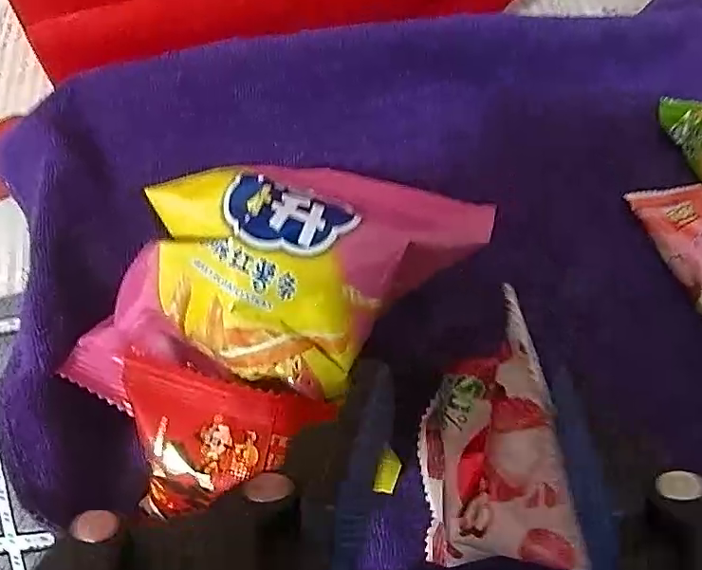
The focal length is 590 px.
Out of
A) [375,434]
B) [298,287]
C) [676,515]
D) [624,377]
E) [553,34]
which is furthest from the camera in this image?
[553,34]

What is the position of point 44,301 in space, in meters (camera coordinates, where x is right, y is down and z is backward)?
(-0.098, 0.007, -0.167)

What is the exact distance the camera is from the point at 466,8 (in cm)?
23.7

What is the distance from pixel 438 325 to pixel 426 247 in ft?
0.17

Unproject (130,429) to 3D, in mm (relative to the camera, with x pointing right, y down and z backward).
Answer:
(-70, 45, -170)

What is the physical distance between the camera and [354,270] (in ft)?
0.45

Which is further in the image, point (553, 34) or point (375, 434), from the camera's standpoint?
point (553, 34)

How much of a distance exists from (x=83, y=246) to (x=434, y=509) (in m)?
0.14

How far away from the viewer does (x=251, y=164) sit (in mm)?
213

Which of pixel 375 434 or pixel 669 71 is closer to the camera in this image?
pixel 375 434

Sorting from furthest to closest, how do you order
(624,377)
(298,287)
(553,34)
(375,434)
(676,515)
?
(553,34) → (624,377) → (298,287) → (375,434) → (676,515)

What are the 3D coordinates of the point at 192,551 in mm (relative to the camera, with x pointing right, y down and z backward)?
(-24, 38, -76)

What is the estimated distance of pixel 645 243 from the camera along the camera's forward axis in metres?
0.20

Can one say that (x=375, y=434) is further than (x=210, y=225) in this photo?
No

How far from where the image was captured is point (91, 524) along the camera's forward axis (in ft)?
0.24

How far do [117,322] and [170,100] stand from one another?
9.0 cm

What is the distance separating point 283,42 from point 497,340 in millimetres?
133

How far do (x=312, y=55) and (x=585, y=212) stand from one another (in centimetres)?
12.1

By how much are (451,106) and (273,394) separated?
0.460ft

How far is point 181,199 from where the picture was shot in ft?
0.52

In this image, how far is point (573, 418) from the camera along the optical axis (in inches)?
3.71

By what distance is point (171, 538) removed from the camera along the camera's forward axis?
0.256ft

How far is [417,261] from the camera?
149 millimetres
